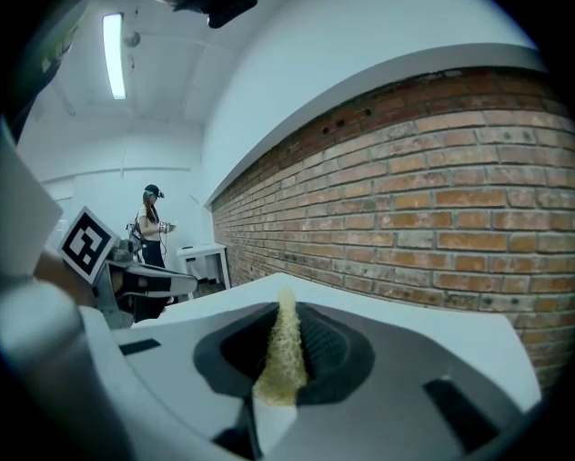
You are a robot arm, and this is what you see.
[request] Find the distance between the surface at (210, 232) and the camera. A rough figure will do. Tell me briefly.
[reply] 2.25 m, roughly.
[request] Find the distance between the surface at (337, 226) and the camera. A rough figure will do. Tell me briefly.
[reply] 0.53 m, roughly.
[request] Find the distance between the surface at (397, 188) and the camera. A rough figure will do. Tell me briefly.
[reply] 0.35 m, roughly.
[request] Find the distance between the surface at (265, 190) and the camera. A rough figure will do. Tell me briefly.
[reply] 0.90 m, roughly.
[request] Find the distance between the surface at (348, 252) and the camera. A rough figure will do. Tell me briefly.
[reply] 0.50 m, roughly.
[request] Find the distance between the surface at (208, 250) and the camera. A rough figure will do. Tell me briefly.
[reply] 1.52 m, roughly.
